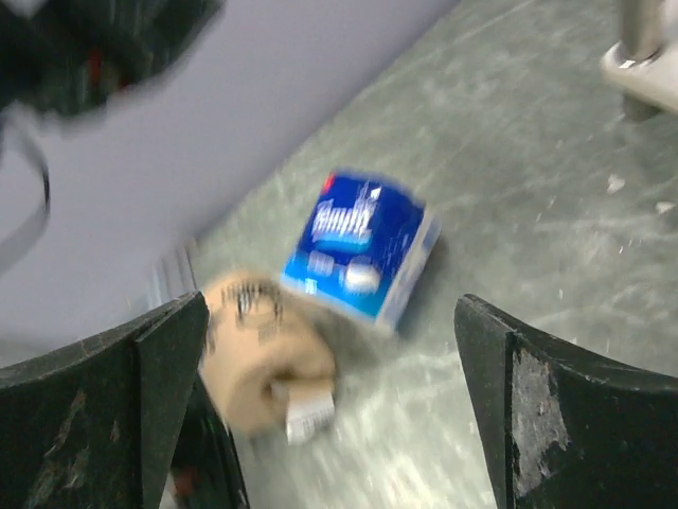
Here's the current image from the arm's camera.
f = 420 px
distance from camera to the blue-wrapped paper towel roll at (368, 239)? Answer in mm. Maybe 322 mm.
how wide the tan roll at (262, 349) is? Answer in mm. 102 mm, roughly.
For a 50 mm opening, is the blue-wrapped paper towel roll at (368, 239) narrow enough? no
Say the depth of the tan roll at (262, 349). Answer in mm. I'd estimate 338 mm.
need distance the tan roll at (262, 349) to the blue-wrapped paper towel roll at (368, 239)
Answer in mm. About 124 mm.
